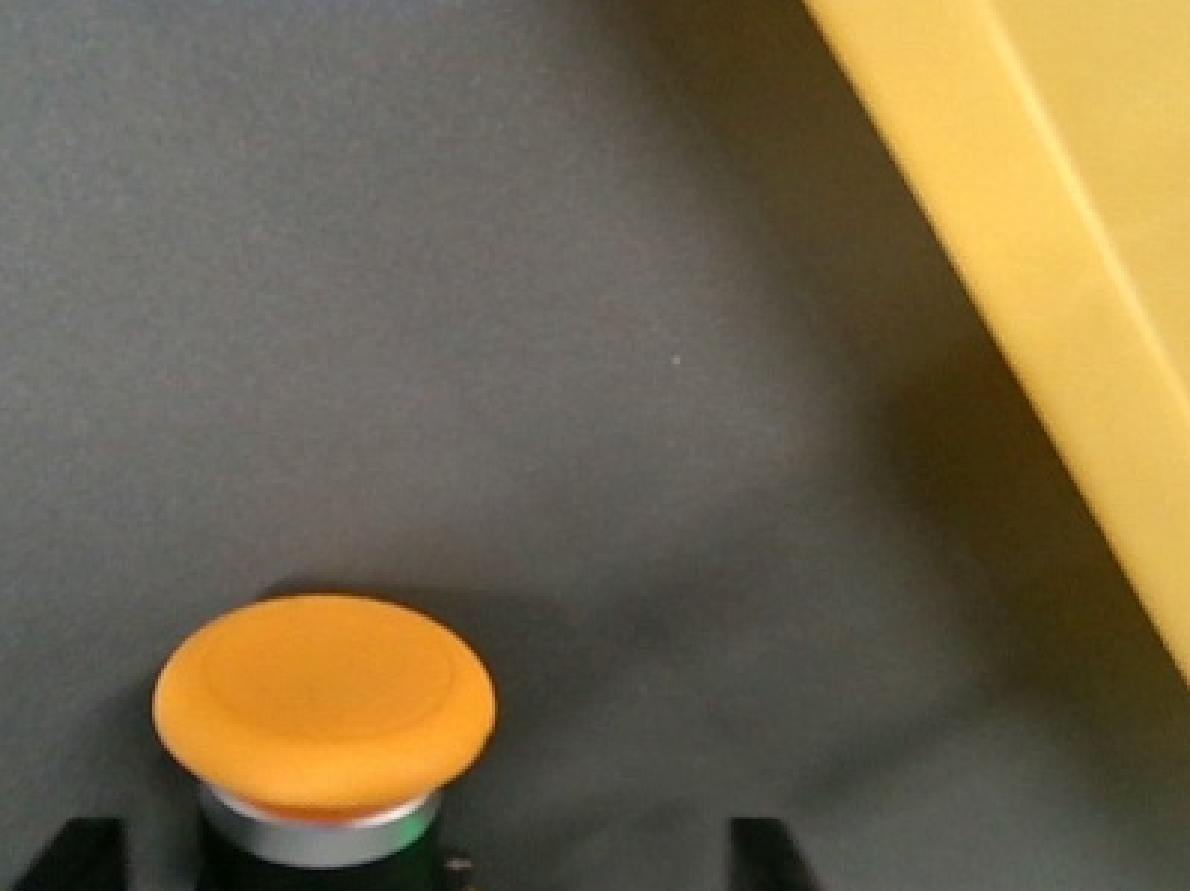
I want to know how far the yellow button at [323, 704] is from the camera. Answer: It's 12.6 centimeters away.
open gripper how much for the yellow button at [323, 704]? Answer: It's about 3.8 centimeters across.
